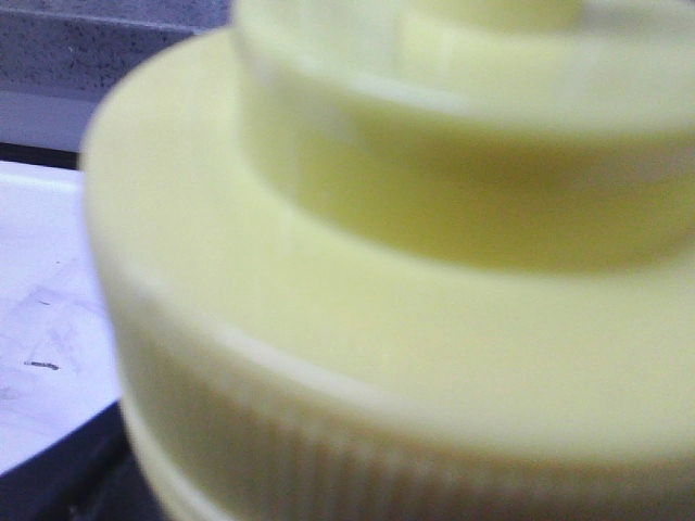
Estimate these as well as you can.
> What distance is the spot at (60, 487) from the camera at? Round it. Answer in a sentence.
The spot at (60, 487) has a depth from the camera of 7 centimetres.
> What distance separates the spot at (48, 134) from the camera? Round it. Answer in a sentence.
In camera coordinates, the spot at (48, 134) has a depth of 32 centimetres.
> Need depth of the spot at (450, 228) from the camera. Round it. Answer in a sentence.
The distance from the camera to the spot at (450, 228) is 20 centimetres.
> Which is the more distant of the spot at (196, 233) and the spot at (166, 365)? Answer in a sentence.
In terms of distance to the camera, between the spot at (196, 233) and the spot at (166, 365) the larger belongs to the spot at (196, 233).
